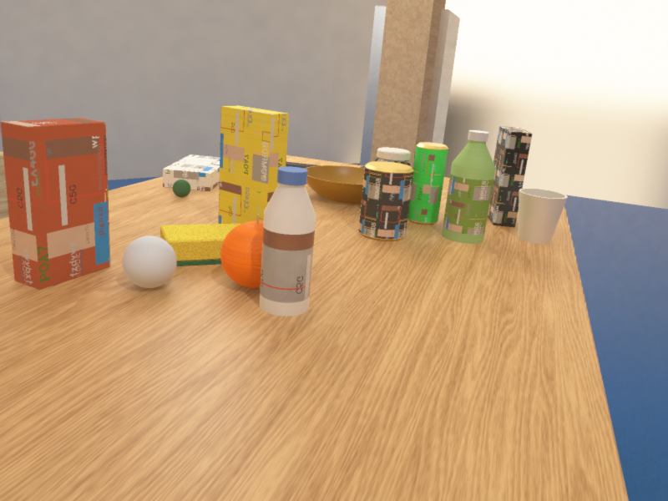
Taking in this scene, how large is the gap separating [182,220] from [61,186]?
0.299 m

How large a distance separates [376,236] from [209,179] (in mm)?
382

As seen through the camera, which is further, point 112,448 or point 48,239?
point 48,239

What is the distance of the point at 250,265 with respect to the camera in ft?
2.069

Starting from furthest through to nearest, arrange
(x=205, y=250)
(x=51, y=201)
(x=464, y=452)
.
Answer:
(x=205, y=250) > (x=51, y=201) > (x=464, y=452)

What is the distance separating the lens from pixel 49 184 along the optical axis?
59.8cm

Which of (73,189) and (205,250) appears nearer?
(73,189)

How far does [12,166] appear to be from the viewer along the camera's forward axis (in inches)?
23.16

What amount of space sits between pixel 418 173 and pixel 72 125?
556 mm

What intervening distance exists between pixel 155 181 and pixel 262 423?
0.824 m

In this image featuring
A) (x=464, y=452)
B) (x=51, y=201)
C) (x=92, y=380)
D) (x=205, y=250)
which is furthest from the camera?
(x=205, y=250)

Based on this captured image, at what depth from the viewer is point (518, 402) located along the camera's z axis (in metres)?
0.482

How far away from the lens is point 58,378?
1.506 ft

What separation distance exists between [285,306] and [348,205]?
0.515 meters

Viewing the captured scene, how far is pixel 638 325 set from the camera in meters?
2.421

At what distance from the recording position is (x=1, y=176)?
1.830 m

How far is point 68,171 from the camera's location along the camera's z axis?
2.014 ft

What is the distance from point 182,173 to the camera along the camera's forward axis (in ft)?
3.604

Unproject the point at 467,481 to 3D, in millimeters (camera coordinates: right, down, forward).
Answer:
(87, 151, 384)

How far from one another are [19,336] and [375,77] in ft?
8.013

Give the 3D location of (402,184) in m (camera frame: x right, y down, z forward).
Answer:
(0.101, -0.096, 0.866)

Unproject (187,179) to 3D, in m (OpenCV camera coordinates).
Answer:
(-0.274, -0.134, 1.101)
